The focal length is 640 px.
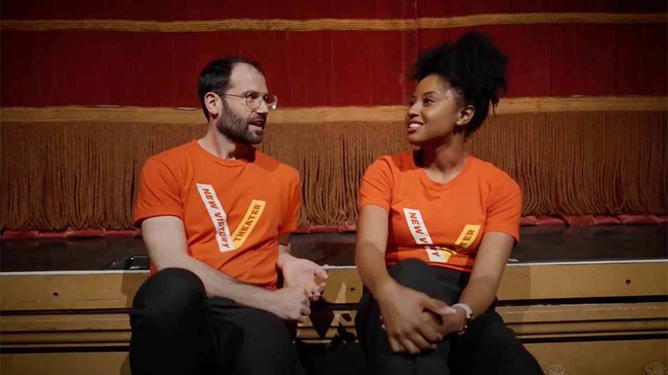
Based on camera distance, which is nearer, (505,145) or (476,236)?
(476,236)

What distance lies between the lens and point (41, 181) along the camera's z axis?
2.31m

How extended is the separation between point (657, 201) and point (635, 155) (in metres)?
0.19

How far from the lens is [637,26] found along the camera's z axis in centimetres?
238

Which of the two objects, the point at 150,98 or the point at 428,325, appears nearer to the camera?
the point at 428,325

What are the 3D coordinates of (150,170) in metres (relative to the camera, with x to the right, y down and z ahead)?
(-0.40, -0.04, 1.38)

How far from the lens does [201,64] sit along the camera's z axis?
2332mm

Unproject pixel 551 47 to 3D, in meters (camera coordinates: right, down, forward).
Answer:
(0.80, -0.52, 2.37)

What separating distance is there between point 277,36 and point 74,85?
749 millimetres

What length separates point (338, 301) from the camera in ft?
5.44

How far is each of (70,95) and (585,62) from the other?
1.88 meters

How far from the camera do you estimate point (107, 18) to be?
7.57 feet

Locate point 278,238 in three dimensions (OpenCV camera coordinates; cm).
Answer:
(-13, 12, 152)

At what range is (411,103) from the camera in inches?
57.4

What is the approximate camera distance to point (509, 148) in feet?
7.83

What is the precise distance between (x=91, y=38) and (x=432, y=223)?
156 cm

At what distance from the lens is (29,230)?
2307 mm

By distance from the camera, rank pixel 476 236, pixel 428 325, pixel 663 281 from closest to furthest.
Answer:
pixel 428 325 → pixel 476 236 → pixel 663 281

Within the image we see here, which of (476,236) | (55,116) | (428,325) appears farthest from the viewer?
(55,116)

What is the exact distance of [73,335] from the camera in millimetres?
1632

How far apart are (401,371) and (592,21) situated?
1740 mm

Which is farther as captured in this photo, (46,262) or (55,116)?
(55,116)

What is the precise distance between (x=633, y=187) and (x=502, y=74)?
1.22 m
